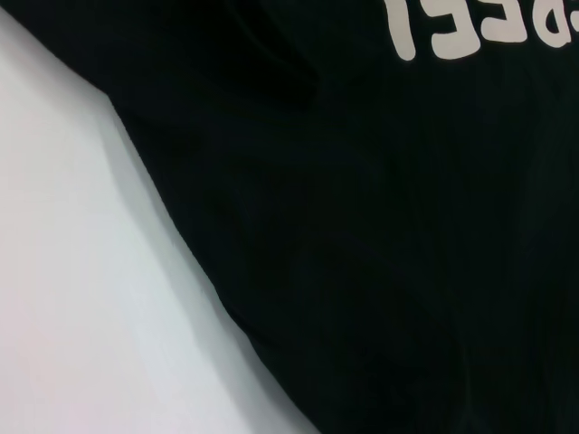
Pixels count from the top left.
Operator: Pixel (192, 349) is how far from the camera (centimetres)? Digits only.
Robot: 18.7
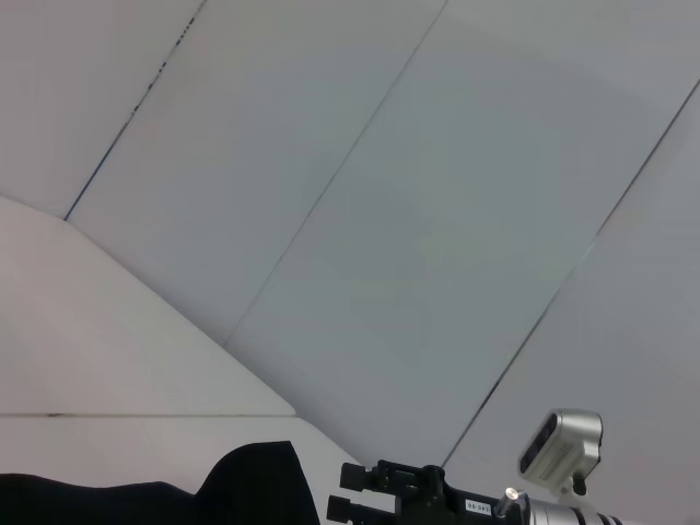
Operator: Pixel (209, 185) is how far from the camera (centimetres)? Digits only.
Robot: 110.5
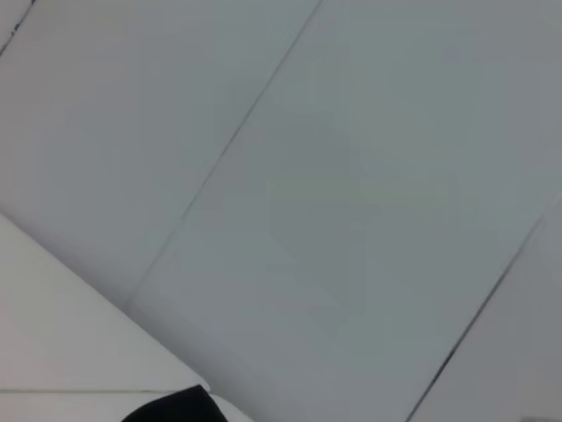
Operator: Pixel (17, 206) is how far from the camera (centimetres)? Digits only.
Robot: 112.5
